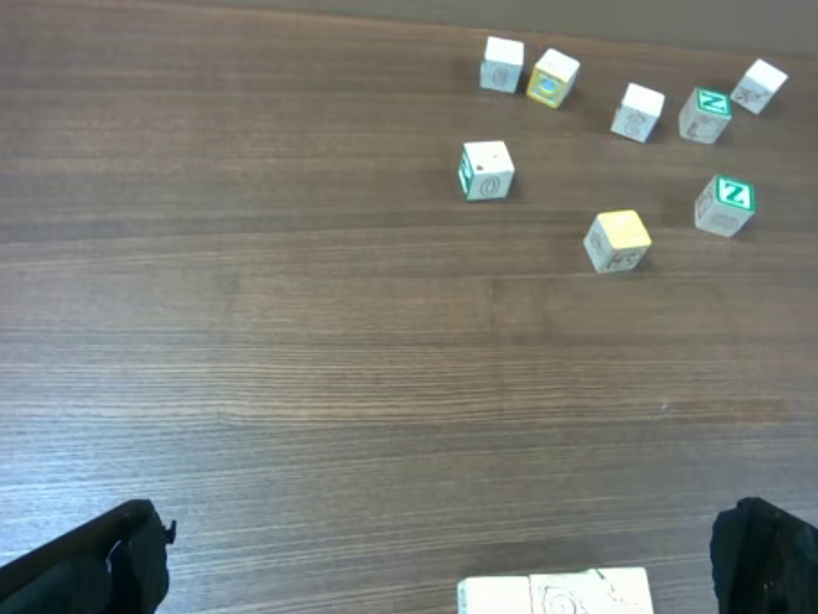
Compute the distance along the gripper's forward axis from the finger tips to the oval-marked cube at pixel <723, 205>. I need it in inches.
13.8in forward.
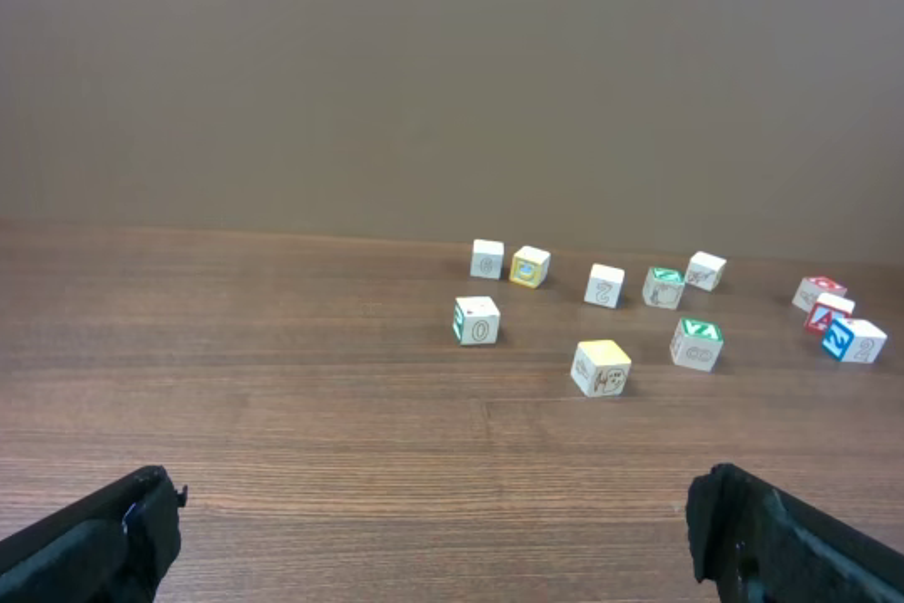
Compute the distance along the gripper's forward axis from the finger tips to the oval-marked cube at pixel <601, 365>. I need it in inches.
10.3in forward.
